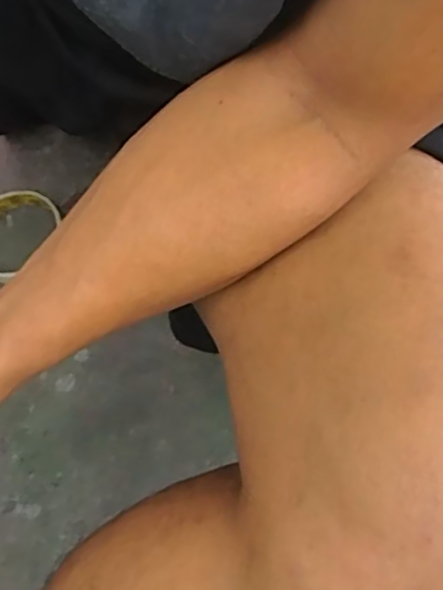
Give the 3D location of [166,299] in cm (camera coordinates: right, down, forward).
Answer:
(-2.5, 0.3, 28.7)

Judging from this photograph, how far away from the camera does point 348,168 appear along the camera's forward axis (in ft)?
0.829

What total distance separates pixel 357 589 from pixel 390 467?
0.045 meters

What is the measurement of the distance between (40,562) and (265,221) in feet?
1.073

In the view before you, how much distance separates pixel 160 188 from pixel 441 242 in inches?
5.01

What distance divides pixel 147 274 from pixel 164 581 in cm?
13.4

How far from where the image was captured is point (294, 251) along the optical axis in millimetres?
274

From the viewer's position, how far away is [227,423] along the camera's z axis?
17.89 inches

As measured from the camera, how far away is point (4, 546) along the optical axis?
0.442m

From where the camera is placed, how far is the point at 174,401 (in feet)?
1.523

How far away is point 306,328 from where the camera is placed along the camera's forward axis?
9.31 inches

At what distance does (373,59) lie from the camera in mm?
212

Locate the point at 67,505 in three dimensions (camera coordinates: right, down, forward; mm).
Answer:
(-114, 160, 449)

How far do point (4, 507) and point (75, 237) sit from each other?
26.9 centimetres

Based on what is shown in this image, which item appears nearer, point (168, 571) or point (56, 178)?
point (168, 571)

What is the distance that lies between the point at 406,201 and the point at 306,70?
0.250 feet

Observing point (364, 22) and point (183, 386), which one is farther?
point (183, 386)

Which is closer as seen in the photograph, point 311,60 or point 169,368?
point 311,60

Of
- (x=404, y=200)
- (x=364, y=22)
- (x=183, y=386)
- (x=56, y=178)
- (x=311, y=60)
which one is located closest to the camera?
(x=364, y=22)

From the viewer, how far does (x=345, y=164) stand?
0.251 metres

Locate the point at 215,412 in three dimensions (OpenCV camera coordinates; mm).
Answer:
(-2, 94, 463)

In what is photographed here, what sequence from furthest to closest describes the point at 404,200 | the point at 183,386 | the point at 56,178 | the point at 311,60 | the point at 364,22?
1. the point at 56,178
2. the point at 183,386
3. the point at 404,200
4. the point at 311,60
5. the point at 364,22

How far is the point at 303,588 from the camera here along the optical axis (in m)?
0.204
